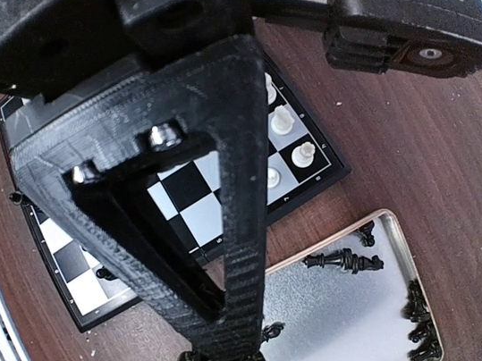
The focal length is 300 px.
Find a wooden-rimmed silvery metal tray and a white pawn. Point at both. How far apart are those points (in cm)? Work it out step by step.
Wooden-rimmed silvery metal tray: at (344, 351), depth ≈ 23.5 cm
White pawn: at (303, 155), depth ≈ 23.5 cm
Offset across the image ≈ 17.9 cm
Depth offset = 23.5 − 23.5 = 0.0 cm
Straight-line distance = √(offset across the image² + depth offset²) = √(17.9² + 0.0²) = 17.9 cm
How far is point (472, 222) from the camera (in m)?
0.233
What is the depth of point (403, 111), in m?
0.253
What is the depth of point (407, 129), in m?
0.251
